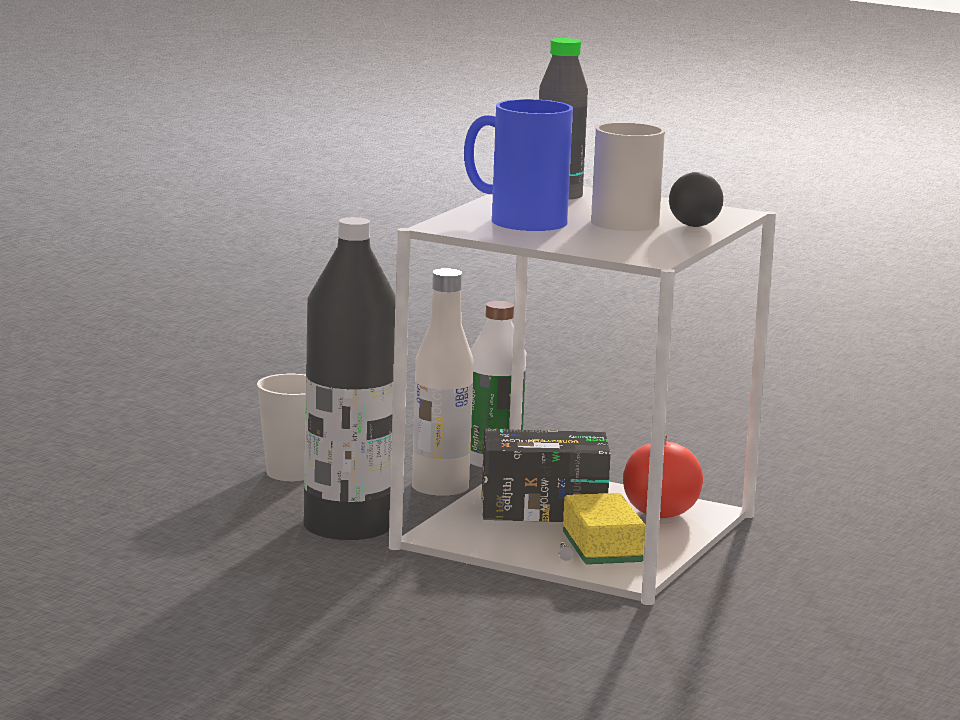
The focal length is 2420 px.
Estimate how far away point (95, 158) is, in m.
3.997
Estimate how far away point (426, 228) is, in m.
2.275
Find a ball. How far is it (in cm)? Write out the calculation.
Position in the image: (696, 199)
Edge pixels: (696, 172), (696, 226)
Apparent size = 226 - 172 = 54 px
Real size ≈ 5.1 cm
Depth = focal length * real size / apparent size = 2420 * 5.1 / 54 = 228.6 cm
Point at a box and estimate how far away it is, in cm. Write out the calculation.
Position in the image: (540, 472)
Edge pixels: (482, 474), (608, 477)
Apparent size = sqrt((608 - 482)^2 + (477 - 474)^2) = 126 px
Real size ≈ 12.5 cm
Depth = focal length * real size / apparent size = 2420 * 12.5 / 126 = 240.1 cm
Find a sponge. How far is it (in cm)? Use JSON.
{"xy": [603, 528], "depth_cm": 230.7}
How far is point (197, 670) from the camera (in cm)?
206.8
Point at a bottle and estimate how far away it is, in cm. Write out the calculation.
Position in the image: (349, 392)
Edge pixels: (346, 539), (353, 217)
Apparent size = sqrt((353 - 346)^2 + (539 - 217)^2) = 322 px
Real size ≈ 31.7 cm
Depth = focal length * real size / apparent size = 2420 * 31.7 / 322 = 238.2 cm
